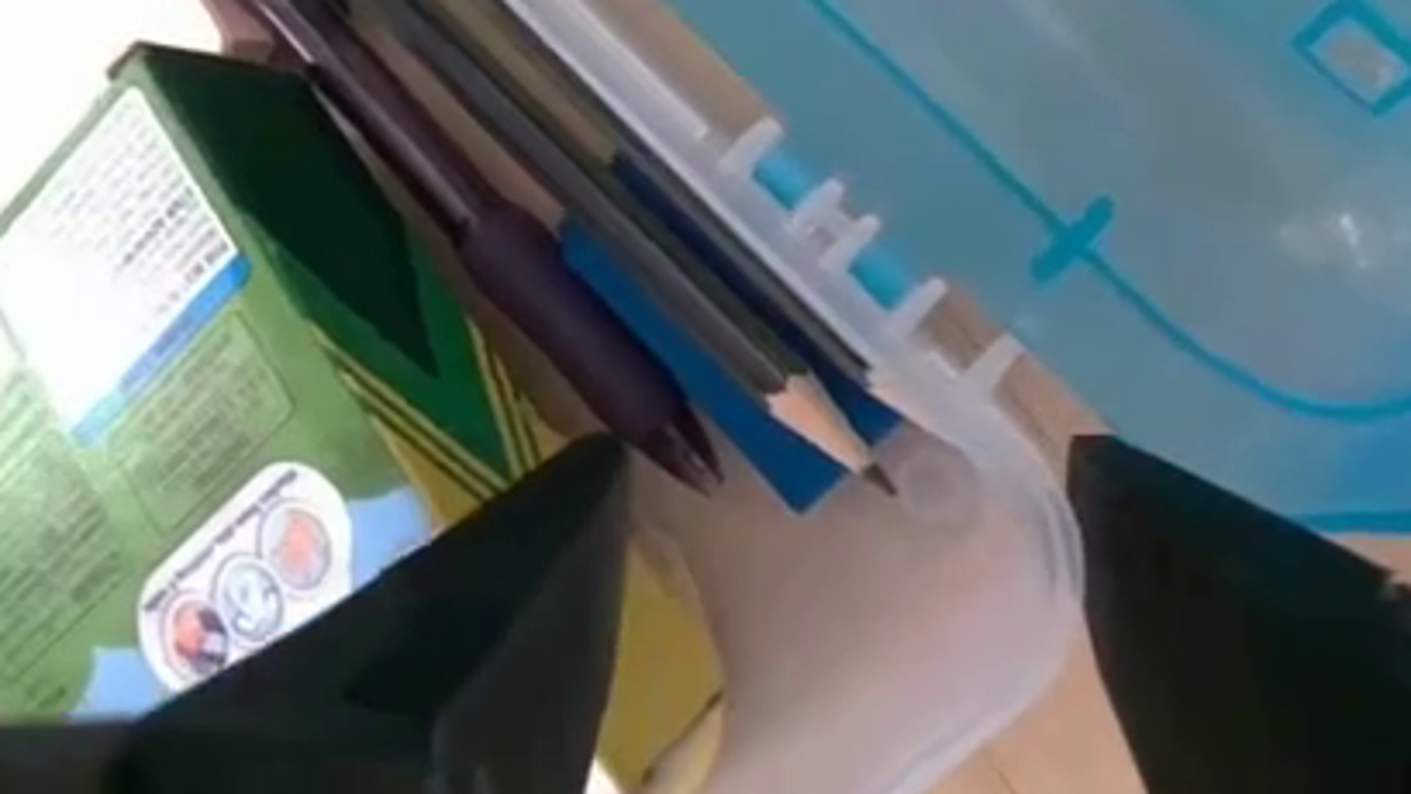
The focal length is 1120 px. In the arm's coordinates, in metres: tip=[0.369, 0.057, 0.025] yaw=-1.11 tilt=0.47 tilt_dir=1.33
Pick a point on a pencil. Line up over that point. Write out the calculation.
Pencil: pixel (405, 163)
Spot straight below the gripper: (919, 431)
Gap right in the image ≈ -0.062 m
Gap up in the image ≈ 0.032 m
Image right, in the arm's axes = (cos(yaw), sin(yaw)) = (cos(-1.11), sin(-1.11)) = (0.445, -0.896)
Image up, in the arm's axes = (-sin(yaw), cos(yaw)) = (0.896, 0.445)
Move = gap right * image right + gap up * image up = -0.062 * (0.445, -0.896) + 0.032 * (0.896, 0.445) = (0.001, 0.070) m
New position = tip + move = (0.369, 0.057) + (0.001, 0.070) = (0.370, 0.127) m
Distance to move = sqrt(0.001^2 + 0.070^2) = 0.070 m
Lined up before moving (within 0.02 m)? 0.070 >= 0.02, so no
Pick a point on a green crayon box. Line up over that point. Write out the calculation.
Green crayon box: pixel (112, 422)
Spot straight below the gripper: (919, 431)
Gap right in the image ≈ -0.084 m
Gap up in the image ≈ 0.002 m
Image right, in the arm's axes = (cos(yaw), sin(yaw)) = (cos(-1.11), sin(-1.11)) = (0.445, -0.896)
Image up, in the arm's axes = (-sin(yaw), cos(yaw)) = (0.896, 0.445)
Move = gap right * image right + gap up * image up = -0.084 * (0.445, -0.896) + 0.002 * (0.896, 0.445) = (-0.036, 0.076) m
New position = tip + move = (0.369, 0.057) + (-0.036, 0.076) = (0.333, 0.133) m
Distance to move = sqrt((-0.036)^2 + 0.076^2) = 0.084 m
Lined up before moving (within 0.02 m)? 0.084 >= 0.02, so no
